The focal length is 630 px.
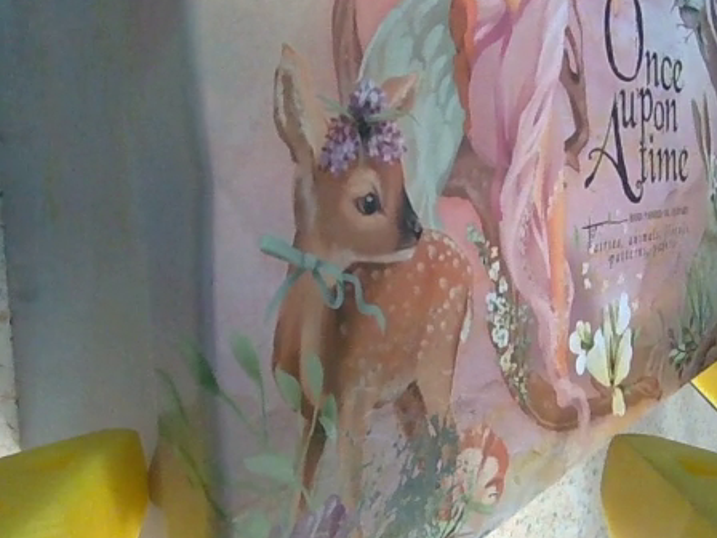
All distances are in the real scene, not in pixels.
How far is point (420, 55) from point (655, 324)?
0.412ft

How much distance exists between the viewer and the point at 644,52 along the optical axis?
0.562 feet

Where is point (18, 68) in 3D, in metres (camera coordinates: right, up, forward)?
(-0.065, 0.038, 0.117)

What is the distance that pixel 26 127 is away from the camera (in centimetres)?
11.7

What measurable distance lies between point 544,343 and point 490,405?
0.96 inches

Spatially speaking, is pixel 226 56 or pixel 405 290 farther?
pixel 405 290

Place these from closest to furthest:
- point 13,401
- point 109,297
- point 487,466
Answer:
point 109,297, point 487,466, point 13,401

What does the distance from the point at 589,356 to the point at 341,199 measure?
0.09m

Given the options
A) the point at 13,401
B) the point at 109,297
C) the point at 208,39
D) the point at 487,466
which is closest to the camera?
the point at 208,39

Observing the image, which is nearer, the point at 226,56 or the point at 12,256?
the point at 226,56

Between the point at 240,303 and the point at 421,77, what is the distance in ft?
0.16

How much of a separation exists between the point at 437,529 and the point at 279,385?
47 mm

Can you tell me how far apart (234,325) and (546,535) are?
29.8 centimetres

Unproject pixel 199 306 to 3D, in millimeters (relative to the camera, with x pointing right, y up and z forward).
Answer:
(-19, -4, 74)

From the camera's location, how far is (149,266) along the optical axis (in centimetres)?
7.9

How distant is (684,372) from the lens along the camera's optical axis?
0.666 ft

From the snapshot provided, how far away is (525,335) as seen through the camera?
131 millimetres

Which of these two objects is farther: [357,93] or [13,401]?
[13,401]

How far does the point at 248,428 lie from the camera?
79 mm

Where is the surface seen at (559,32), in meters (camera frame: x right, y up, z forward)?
(0.045, 0.053, 0.135)

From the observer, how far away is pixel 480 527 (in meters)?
0.12

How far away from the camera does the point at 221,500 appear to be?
0.253 feet

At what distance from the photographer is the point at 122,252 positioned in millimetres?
92
